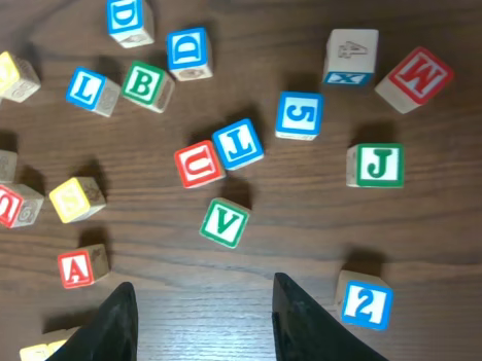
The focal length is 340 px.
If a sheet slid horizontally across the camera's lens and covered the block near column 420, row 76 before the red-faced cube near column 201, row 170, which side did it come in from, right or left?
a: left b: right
b
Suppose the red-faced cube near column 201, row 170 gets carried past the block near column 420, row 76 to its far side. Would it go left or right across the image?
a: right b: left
a
